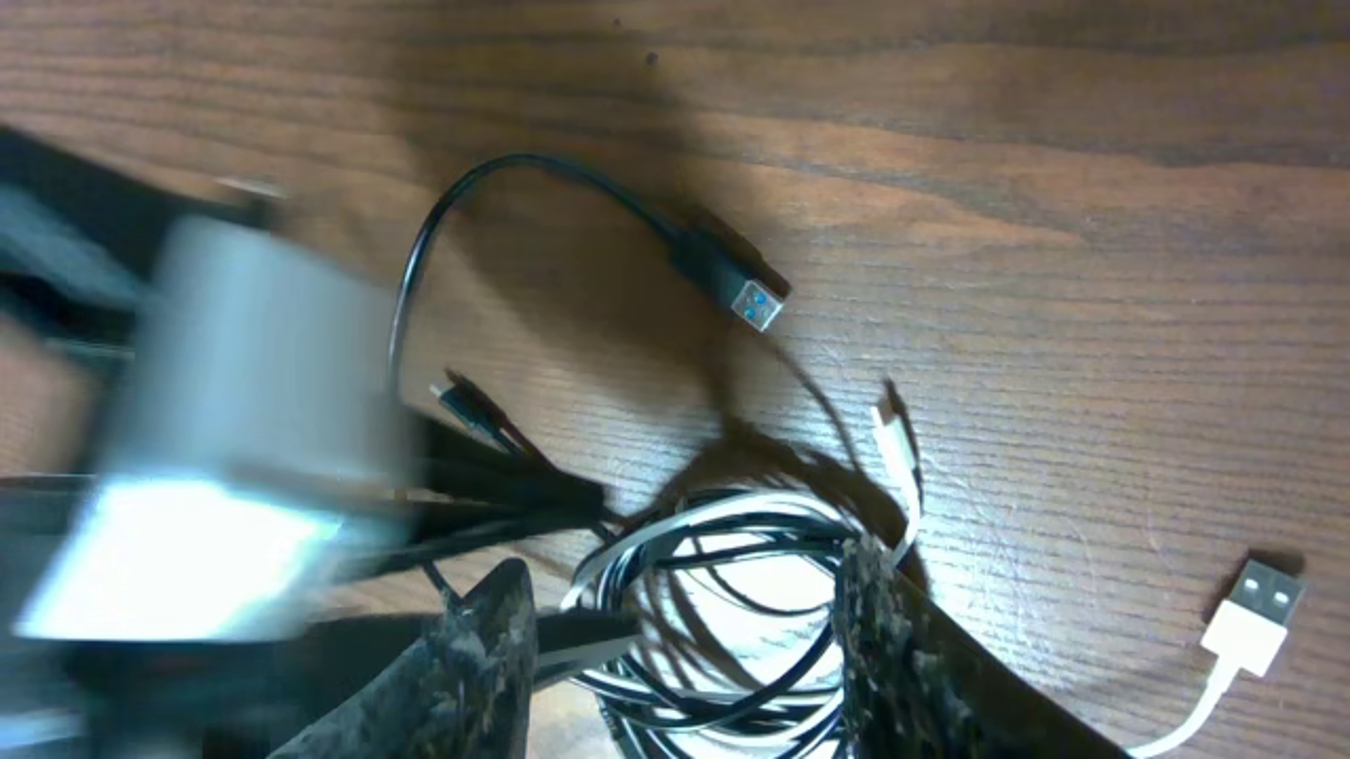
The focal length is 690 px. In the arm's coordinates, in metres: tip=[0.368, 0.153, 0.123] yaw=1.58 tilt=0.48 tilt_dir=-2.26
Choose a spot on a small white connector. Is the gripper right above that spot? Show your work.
Small white connector: at (1249, 625)
Where the gripper would land: (826, 439)
Error right in the image ≈ 0.113 m
Error up in the image ≈ -0.040 m
Image right, in the arm's axes = (cos(yaw), sin(yaw)) = (cos(1.58), sin(1.58)) = (-0.009, 1.000)
Image up, in the arm's axes = (-sin(yaw), cos(yaw)) = (-1.000, -0.009)
Move = error right · image right + error up · image up = 0.113 · (-0.009, 1.000) + (-0.040) · (-1.000, -0.009) = (0.039, 0.113) m
Target = tip + move = (0.368, 0.153) + (0.039, 0.113) = (0.407, 0.266) m
Distance to move = √(0.039² + 0.113²) = 0.120 m
Lined up (within 0.02 m)? 0.120 ≥ 0.02, so no
